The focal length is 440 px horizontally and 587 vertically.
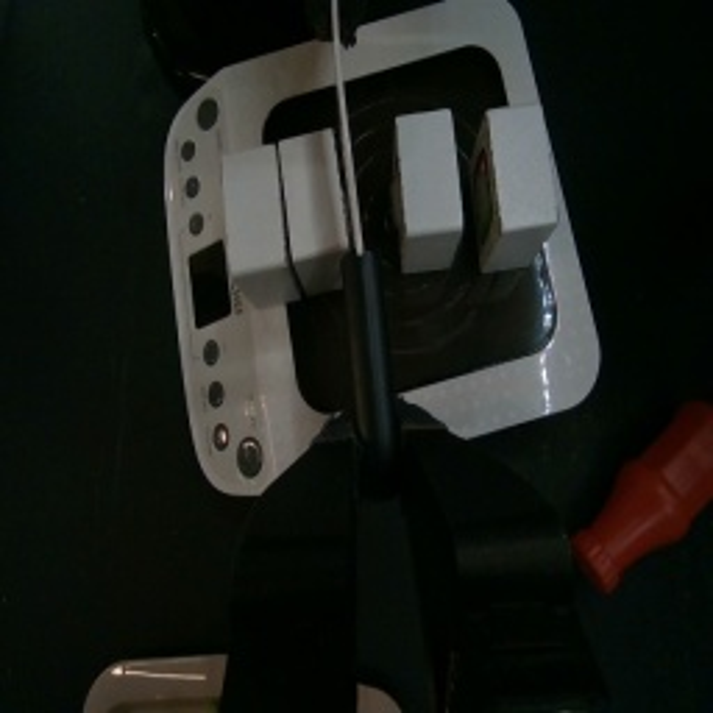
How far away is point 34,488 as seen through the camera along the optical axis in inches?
8.84

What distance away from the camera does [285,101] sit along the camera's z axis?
0.21 meters

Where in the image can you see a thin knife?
[349, 154]

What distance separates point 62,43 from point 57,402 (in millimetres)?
174

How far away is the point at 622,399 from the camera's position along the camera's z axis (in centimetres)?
21.1

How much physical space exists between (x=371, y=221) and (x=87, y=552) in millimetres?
187

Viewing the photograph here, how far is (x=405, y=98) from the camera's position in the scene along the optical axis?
213 millimetres

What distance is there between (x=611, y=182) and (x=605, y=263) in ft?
0.11

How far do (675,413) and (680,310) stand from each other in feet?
0.13

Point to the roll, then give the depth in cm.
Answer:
(421, 201), 16.3 cm

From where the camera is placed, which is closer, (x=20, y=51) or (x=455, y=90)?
(x=455, y=90)

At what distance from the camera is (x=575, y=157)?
0.23 meters

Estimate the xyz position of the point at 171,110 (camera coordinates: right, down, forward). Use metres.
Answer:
(-0.109, -0.110, 0.256)

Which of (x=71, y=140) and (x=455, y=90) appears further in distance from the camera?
(x=71, y=140)

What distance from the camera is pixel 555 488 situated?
0.21 metres

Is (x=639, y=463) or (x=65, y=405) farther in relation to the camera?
(x=65, y=405)

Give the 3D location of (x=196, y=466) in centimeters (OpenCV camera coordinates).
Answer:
(-8.1, 4.1, 22.0)

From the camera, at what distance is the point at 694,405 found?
0.20 m

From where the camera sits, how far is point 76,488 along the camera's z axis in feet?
0.73
